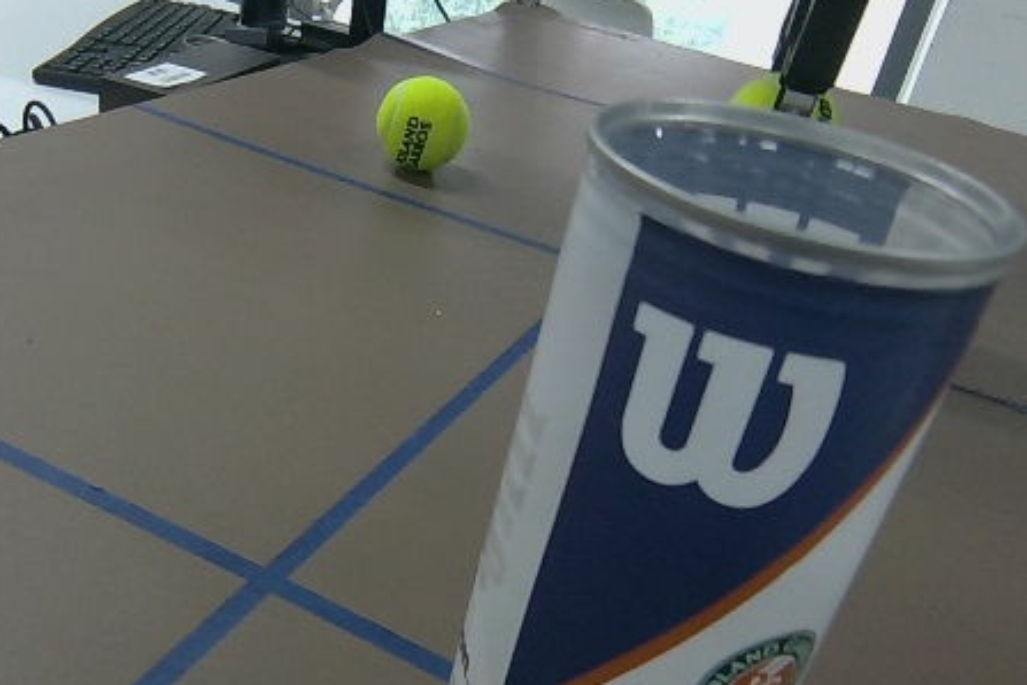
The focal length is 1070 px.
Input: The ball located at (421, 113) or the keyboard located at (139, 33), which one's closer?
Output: the ball
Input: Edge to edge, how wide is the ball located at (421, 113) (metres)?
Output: 0.068 metres
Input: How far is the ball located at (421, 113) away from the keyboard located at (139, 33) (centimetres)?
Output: 71.4 centimetres
